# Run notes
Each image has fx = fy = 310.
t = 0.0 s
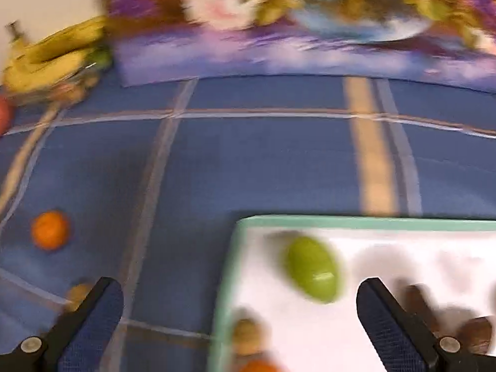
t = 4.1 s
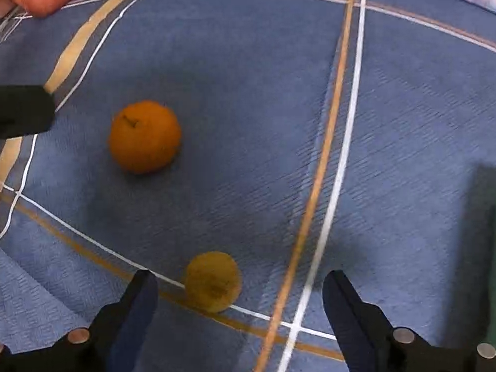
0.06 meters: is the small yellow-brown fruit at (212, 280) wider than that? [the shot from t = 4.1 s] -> No.
